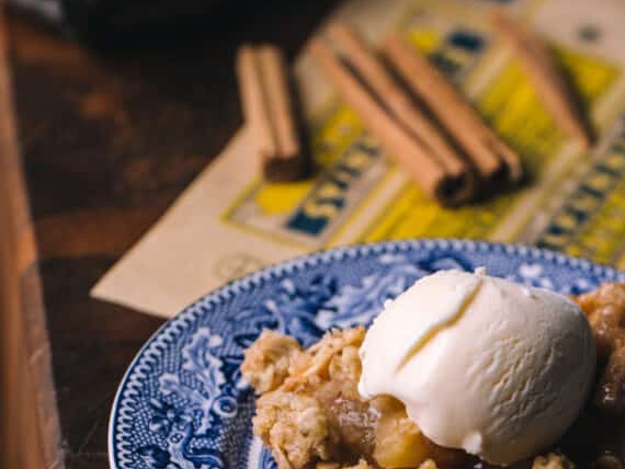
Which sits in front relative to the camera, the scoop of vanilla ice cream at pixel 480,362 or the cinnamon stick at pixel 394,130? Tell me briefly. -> The scoop of vanilla ice cream, I think.
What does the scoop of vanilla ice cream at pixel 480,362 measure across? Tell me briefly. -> 6.1 cm wide.
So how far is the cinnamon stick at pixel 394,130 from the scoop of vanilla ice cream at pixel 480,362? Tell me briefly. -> Best guess: 19.6 cm.
